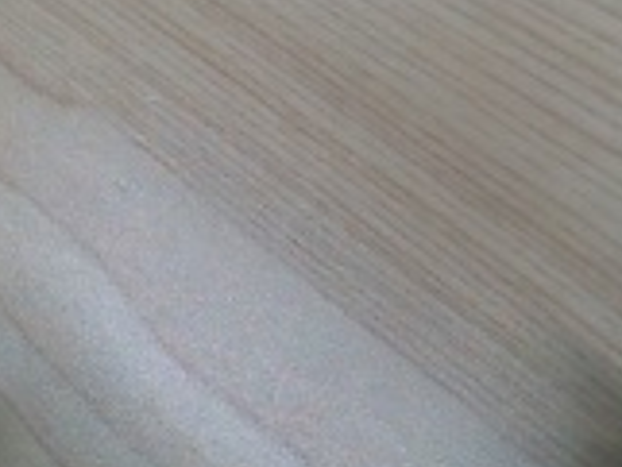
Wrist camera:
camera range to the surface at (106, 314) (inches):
4.2
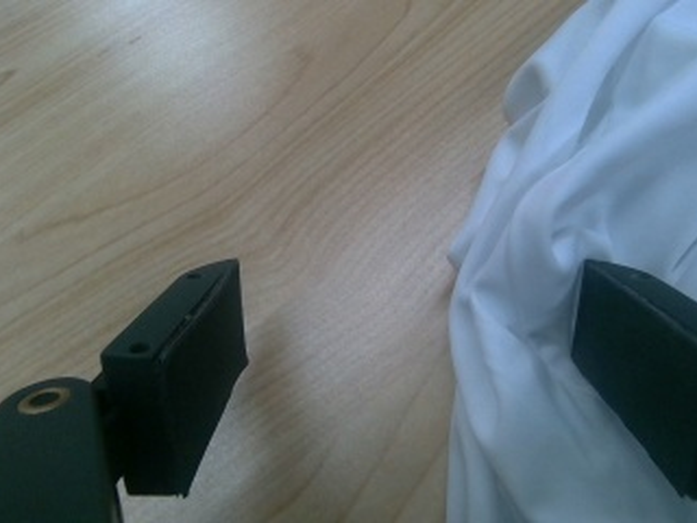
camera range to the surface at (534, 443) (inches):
3.2
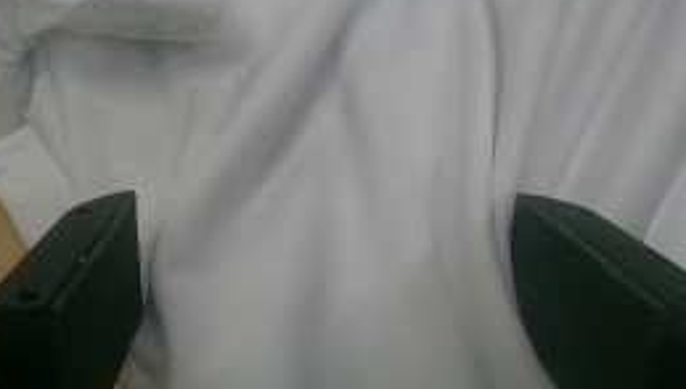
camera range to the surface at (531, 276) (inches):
3.6
